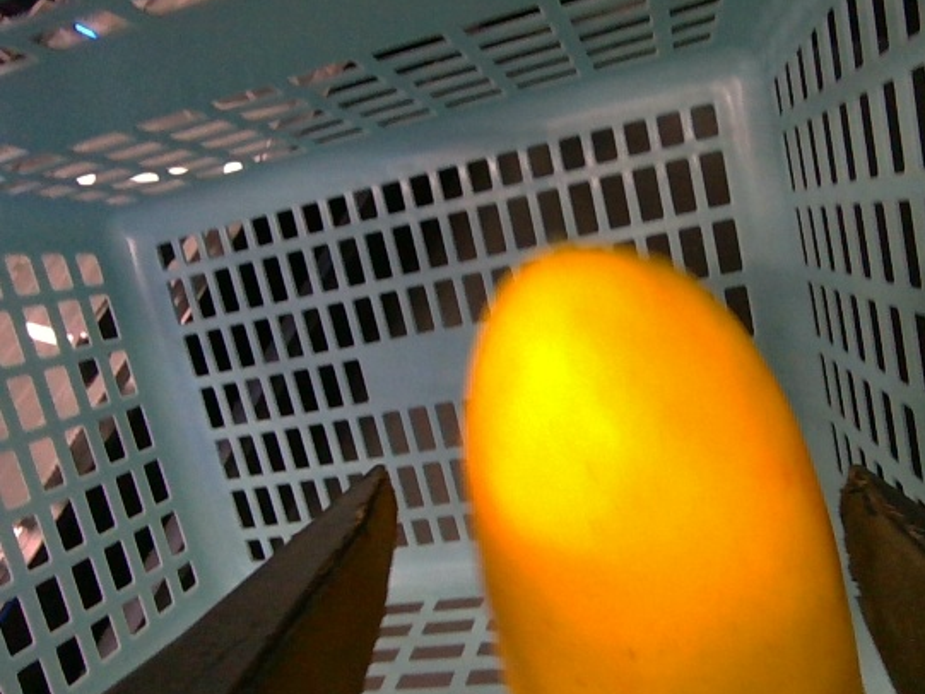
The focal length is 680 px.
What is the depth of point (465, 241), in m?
0.30
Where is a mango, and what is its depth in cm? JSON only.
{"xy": [643, 476], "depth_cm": 8.3}
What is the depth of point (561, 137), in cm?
27.6
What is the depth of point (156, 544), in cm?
32.3
